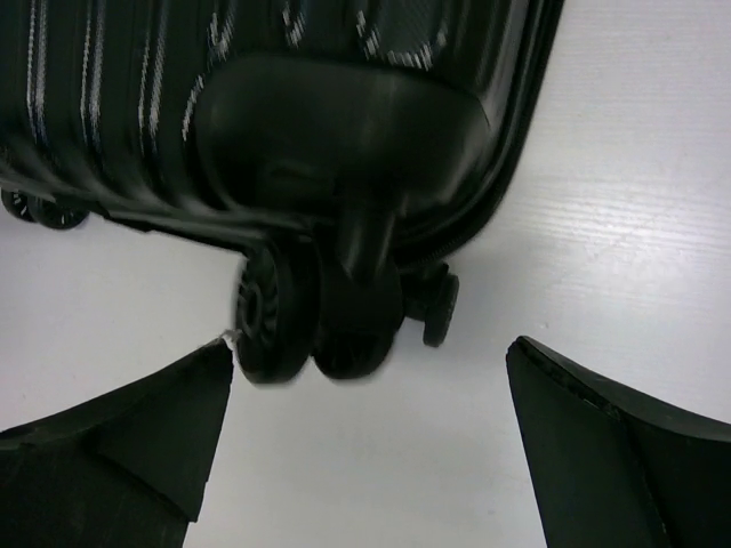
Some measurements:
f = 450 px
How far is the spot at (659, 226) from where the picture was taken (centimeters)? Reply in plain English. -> About 28.3 cm from the camera.
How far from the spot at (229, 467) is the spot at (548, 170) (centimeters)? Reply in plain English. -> Just about 36.0 cm.
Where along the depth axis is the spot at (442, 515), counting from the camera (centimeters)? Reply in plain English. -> 35.1 cm.
